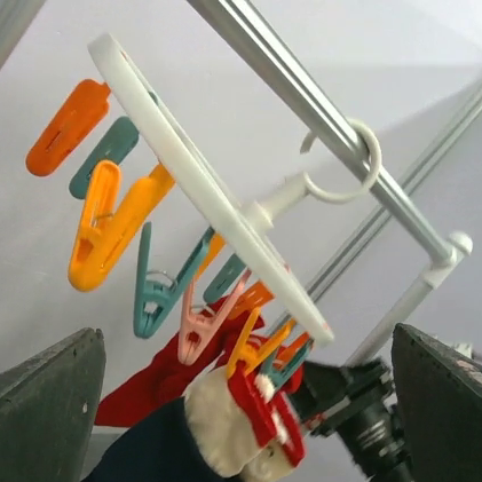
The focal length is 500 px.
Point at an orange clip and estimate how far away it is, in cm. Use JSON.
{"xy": [81, 113], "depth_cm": 25.1}
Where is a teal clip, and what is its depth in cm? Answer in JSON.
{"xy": [118, 142], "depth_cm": 28.0}
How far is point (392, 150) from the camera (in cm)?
84.0
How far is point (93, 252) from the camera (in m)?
0.213
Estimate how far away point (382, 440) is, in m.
0.456
